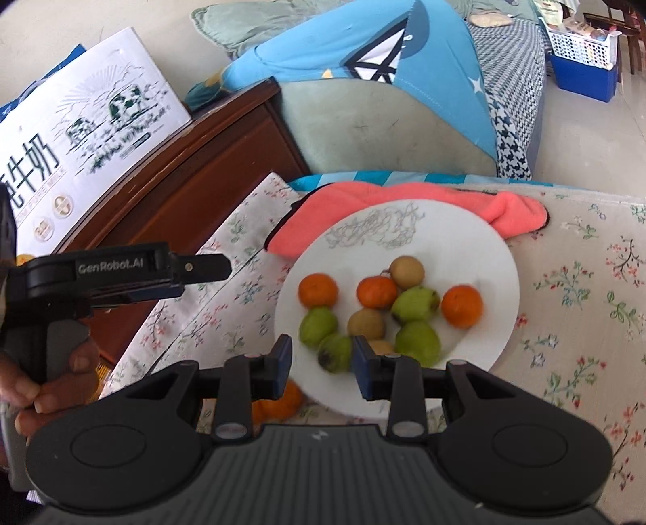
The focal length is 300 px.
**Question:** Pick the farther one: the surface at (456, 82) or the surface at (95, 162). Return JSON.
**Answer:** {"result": "surface at (95, 162)"}

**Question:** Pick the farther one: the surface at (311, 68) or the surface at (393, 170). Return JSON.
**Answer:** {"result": "surface at (393, 170)"}

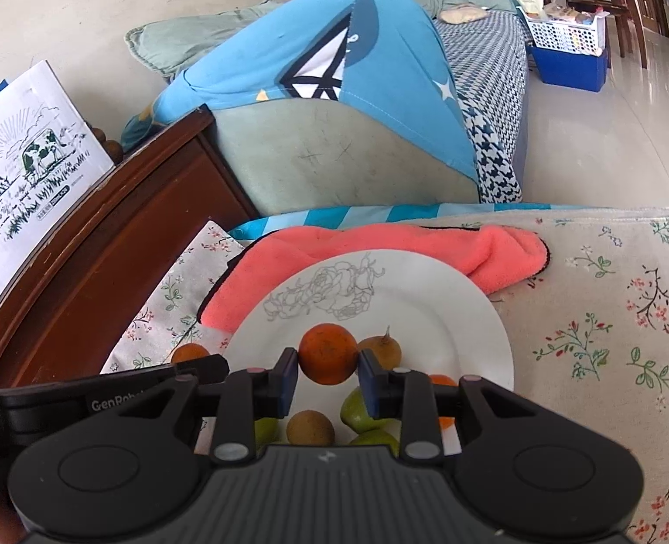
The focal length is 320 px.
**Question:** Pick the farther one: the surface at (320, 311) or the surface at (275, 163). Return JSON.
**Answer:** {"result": "surface at (275, 163)"}

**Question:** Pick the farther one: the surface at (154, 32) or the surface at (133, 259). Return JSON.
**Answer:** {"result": "surface at (154, 32)"}

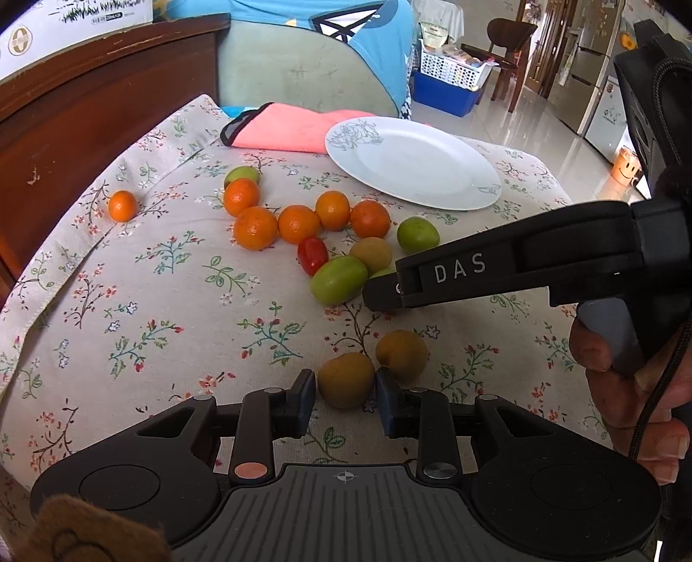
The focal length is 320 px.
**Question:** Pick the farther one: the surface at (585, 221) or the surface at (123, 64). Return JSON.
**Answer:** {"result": "surface at (123, 64)"}

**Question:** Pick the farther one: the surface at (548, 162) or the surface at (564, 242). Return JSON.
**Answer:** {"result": "surface at (548, 162)"}

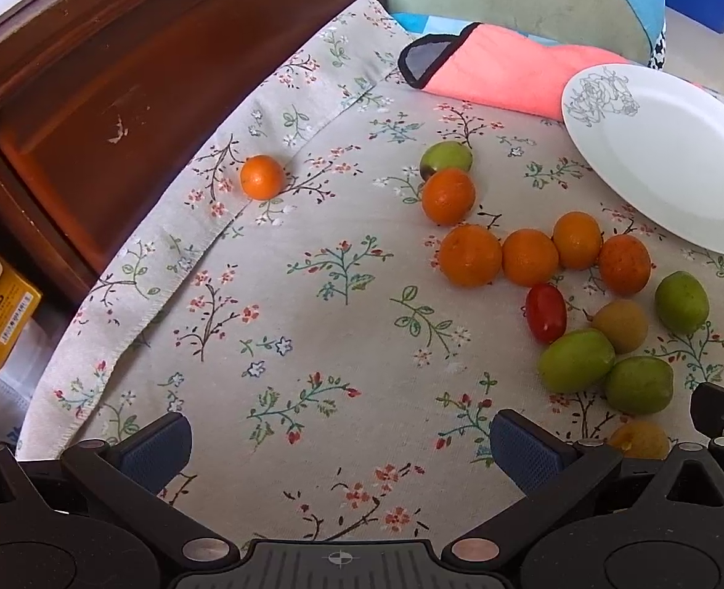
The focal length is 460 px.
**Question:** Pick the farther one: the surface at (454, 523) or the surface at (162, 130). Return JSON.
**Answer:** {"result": "surface at (162, 130)"}

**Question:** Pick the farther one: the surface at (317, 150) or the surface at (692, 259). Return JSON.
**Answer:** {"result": "surface at (317, 150)"}

